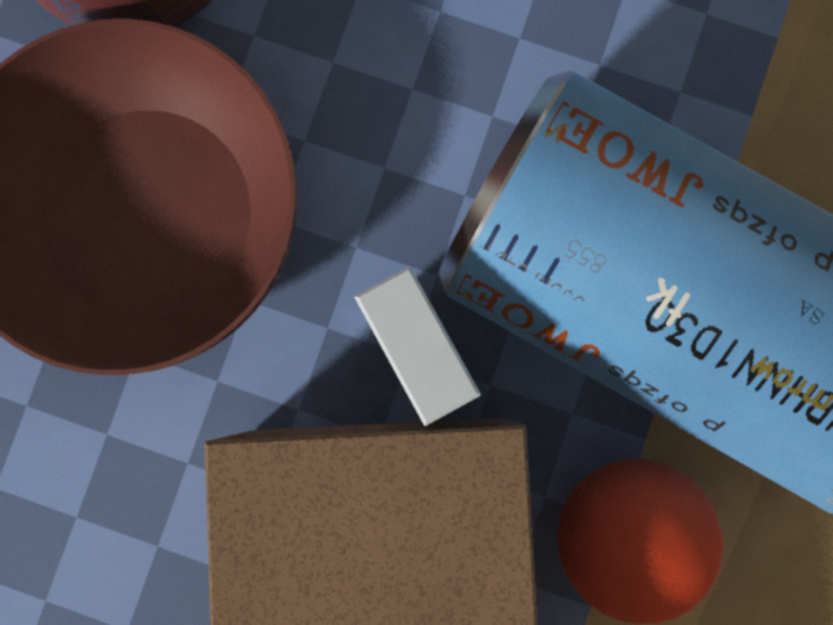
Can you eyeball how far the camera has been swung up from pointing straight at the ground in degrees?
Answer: 4
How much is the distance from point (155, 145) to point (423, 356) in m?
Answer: 0.119
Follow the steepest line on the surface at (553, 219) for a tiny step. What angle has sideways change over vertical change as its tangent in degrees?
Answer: 74
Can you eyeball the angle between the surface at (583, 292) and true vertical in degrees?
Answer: 54
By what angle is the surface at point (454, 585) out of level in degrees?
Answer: 0
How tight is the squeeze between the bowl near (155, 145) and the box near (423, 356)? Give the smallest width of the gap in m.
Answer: 0.025
